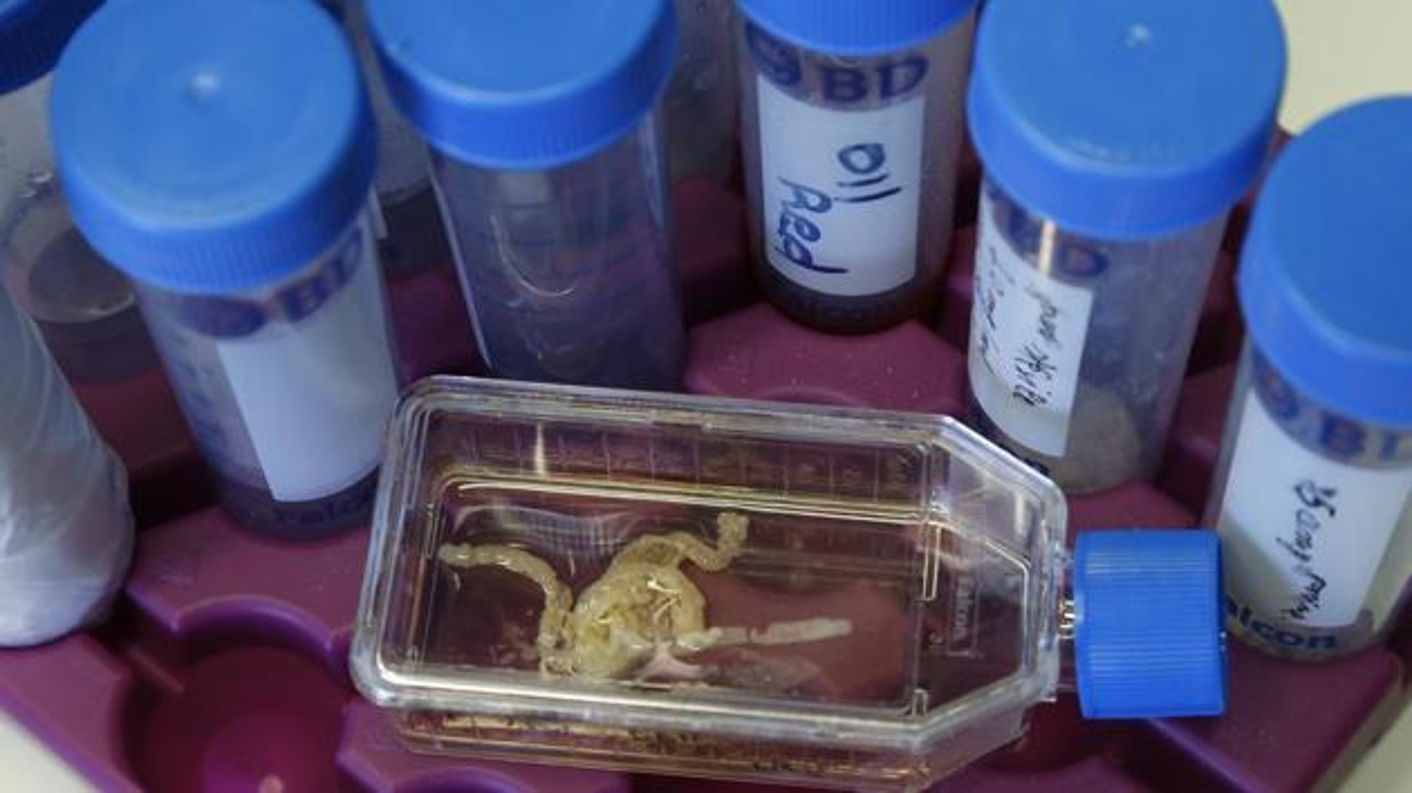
To pick up the white label on tube near (319, 388), how wide is it across? (in centimeters)
=> The white label on tube near (319, 388): about 2 centimeters.
How far into the scene is the handwritten label near (1025, 343), counting from the camera? (in centimeters)
=> I'd estimate 37 centimeters.
Planning a pinch grasp on the blue screw cap near (1148, 623): how wide is it? (in centimeters)
=> Best guess: 2 centimeters.
Taking depth into account, what's the distance between the blue screw cap near (1148, 623) and the white label on tube near (319, 388)? (in centimeters)
=> About 10 centimeters, straight-line.
